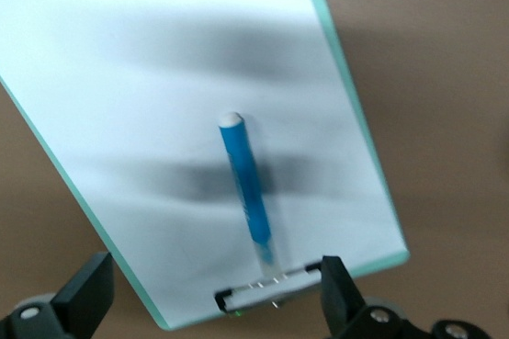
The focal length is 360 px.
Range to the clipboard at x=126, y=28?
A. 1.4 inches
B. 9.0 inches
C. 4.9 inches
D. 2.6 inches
B
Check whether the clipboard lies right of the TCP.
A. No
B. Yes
A
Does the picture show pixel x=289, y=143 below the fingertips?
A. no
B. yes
A
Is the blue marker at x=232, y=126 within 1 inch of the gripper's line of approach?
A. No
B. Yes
A
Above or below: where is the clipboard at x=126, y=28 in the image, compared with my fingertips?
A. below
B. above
B
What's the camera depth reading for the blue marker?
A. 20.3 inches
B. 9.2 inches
B
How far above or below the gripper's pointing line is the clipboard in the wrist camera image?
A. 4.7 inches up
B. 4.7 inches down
A
